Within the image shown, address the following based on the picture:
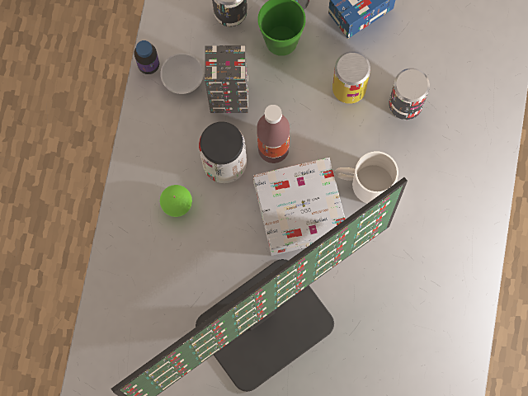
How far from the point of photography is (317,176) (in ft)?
7.904

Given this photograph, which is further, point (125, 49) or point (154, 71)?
point (125, 49)

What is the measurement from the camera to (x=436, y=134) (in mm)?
2497

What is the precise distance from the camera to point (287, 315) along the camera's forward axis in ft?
7.902

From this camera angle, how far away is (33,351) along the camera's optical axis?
3246 millimetres

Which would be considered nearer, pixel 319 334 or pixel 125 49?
pixel 319 334

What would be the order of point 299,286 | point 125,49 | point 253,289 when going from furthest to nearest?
point 125,49
point 299,286
point 253,289

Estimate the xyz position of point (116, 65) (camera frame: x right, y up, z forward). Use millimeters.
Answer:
(-388, 349, 3418)

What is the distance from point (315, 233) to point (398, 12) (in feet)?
1.619

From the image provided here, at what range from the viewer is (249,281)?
95.44 inches

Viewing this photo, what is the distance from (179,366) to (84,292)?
1.245 feet

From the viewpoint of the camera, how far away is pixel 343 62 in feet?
7.886

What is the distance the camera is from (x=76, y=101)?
339.7 cm

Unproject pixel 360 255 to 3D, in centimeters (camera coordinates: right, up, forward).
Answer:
(18.3, -10.8, 244.3)

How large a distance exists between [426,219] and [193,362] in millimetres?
557

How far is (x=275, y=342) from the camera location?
239.7cm

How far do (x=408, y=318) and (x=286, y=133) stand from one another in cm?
41.6
